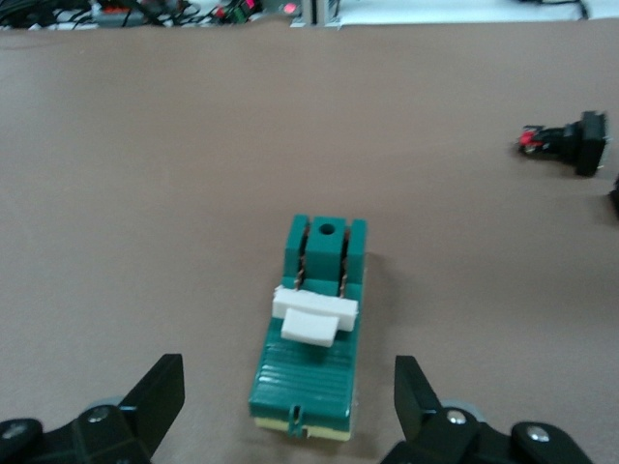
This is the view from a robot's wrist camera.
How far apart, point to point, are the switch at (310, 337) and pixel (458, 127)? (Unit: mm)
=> 296 millimetres
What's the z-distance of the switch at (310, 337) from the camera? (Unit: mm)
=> 160 millimetres
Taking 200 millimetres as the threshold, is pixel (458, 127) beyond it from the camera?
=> yes
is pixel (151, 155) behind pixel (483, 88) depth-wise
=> no
